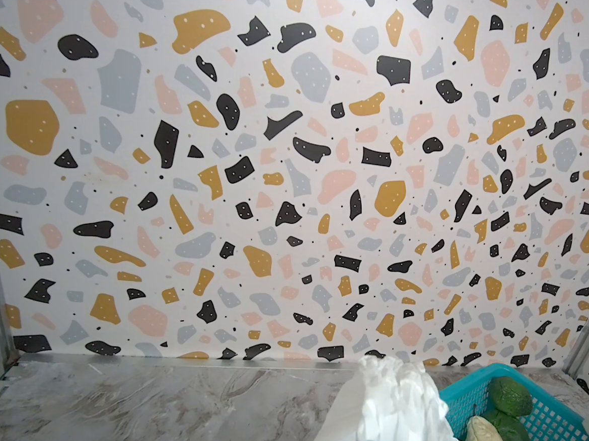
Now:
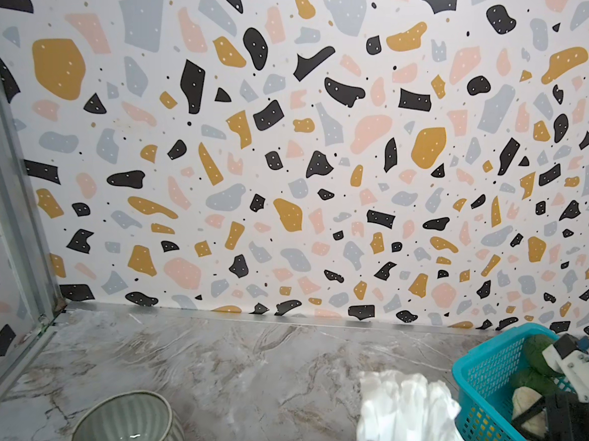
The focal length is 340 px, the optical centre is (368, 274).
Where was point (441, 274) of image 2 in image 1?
[407, 313]
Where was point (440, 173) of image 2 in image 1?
[401, 220]
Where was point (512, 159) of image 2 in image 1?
[466, 208]
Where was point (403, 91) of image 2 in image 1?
[366, 149]
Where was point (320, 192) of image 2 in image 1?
[289, 239]
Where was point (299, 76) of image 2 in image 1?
[269, 136]
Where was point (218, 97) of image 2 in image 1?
[190, 154]
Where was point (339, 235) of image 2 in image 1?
[307, 279]
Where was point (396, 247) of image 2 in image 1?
[363, 289]
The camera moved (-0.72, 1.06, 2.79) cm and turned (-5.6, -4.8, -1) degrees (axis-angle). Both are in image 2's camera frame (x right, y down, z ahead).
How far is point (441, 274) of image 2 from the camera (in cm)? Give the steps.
In image 1: (407, 313)
Lens distortion: small
Corrected for the turn = (407, 313) rotated by (5.6, 4.8, 1) degrees = (435, 281)
Shift in y = 281 - 274 = 7 px, too small to triangulate
Depth by eye ≈ 69.7 cm
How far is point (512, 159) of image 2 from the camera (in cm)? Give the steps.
In image 1: (466, 208)
Lens distortion: small, but non-square pixels can throw off triangulation
Depth by eye ≈ 60.0 cm
